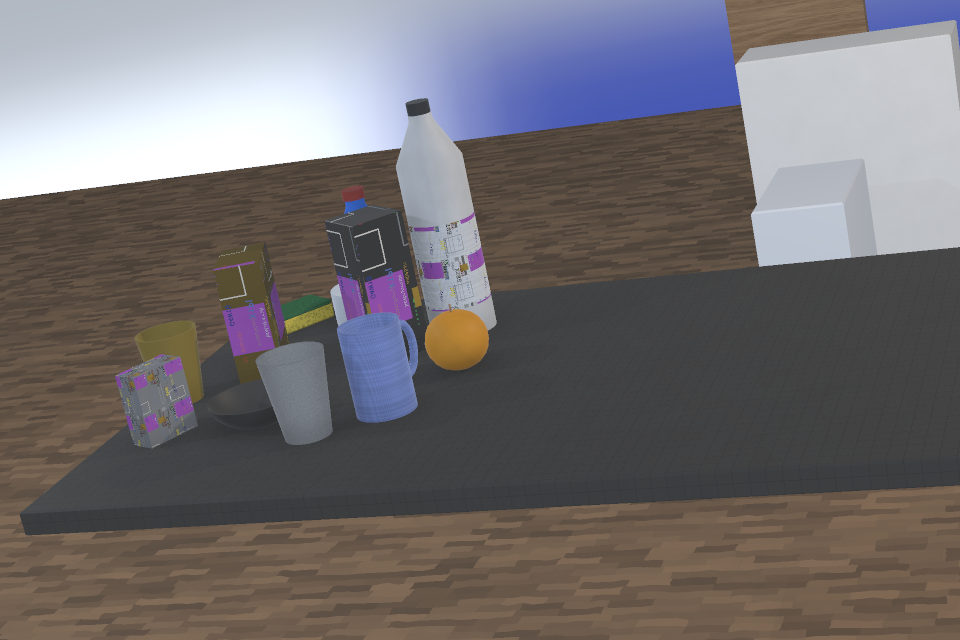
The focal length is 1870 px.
At what distance from the camera does the box seen at 156,401 appear in metres? 2.27 meters
Check: the cup seen at 298,390 nearer than 5 meters to camera? Write 1 for yes and 0 for no. 1
Estimate how far from the lens the sponge seen at 306,312 is. In metres, please. 2.64 meters
I want the depth gap: how far behind the surface at 606,325 is the surface at 740,638 in metres? 0.60 meters
What's the distance to the surface at 210,406 from the camera position in metres? 2.29 meters
what depth is the surface at 135,415 at
In metres, please. 2.27 meters
Give the depth of the surface at 491,374 relative to the camera. In metres, please. 2.28 meters
